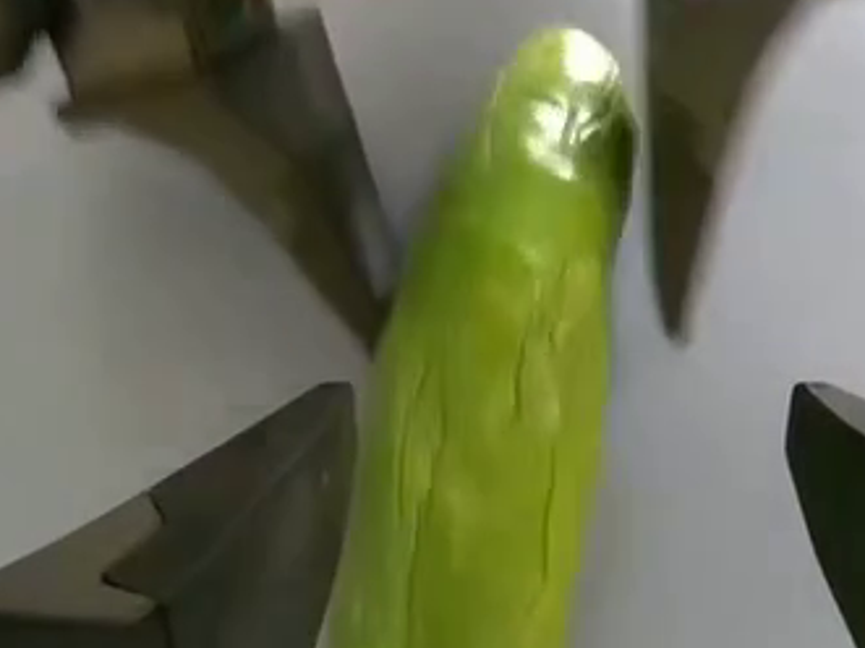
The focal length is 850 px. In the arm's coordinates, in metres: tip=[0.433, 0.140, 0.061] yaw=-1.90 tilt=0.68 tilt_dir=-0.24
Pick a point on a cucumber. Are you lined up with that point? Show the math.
Cucumber: at (492, 369)
Going straight down, the gripper lands at: (601, 462)
Gap right in the picture ~ -0.017 m
Gap up in the picture ~ 0.012 m
Picture right, in the arm's axes = (cos(yaw), sin(yaw)) = (cos(-1.90), sin(-1.90)) = (-0.323, -0.946)
Picture up, in the arm's axes = (-sin(yaw), cos(yaw)) = (0.946, -0.323)
Move = gap right * picture right + gap up * picture up = -0.017 * (-0.323, -0.946) + 0.012 * (0.946, -0.323) = (0.017, 0.012) m
Target = tip + move = (0.433, 0.140) + (0.017, 0.012) = (0.450, 0.152) m
Distance to move = sqrt(0.017**2 + 0.012**2) = 0.021 m
Lined up (within 0.02 m)? 0.021 >= 0.02, so no
